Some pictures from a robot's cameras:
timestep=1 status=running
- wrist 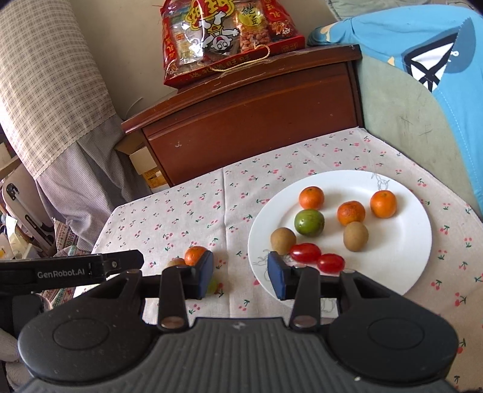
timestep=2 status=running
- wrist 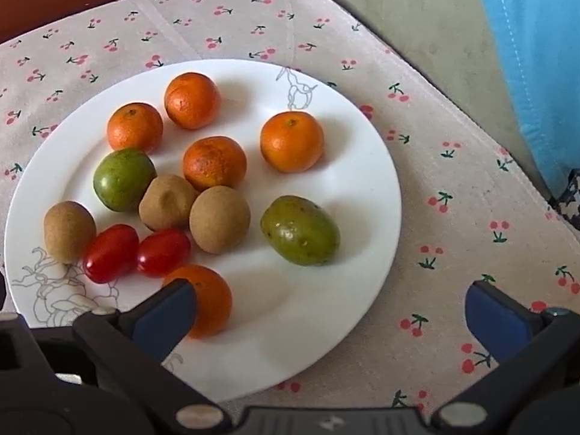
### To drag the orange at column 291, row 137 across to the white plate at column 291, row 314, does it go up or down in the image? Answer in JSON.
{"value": "down"}

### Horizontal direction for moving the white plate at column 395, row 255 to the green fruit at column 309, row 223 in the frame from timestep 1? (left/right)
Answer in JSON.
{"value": "left"}

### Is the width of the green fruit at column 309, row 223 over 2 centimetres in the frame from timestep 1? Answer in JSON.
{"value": true}

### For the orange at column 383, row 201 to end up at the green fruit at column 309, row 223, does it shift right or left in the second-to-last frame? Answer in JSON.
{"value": "left"}

